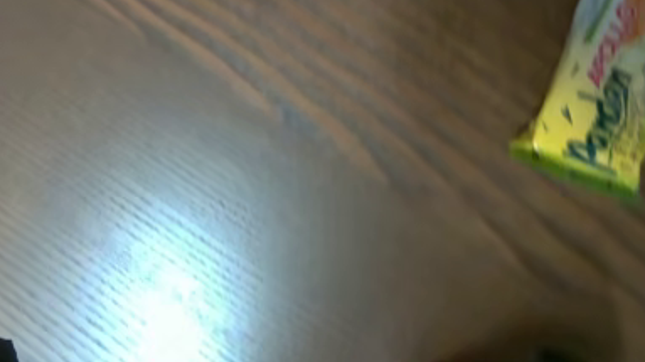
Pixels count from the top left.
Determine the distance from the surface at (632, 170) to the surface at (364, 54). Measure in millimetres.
That's roughly 123 mm.
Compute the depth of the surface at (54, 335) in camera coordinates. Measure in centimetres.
Maybe 28.2 cm.
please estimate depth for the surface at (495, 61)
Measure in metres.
The depth is 0.253 m.
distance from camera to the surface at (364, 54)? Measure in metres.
It's about 0.254 m away.
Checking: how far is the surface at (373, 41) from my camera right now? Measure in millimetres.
I'd estimate 253 mm.
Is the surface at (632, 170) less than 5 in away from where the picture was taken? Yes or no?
no
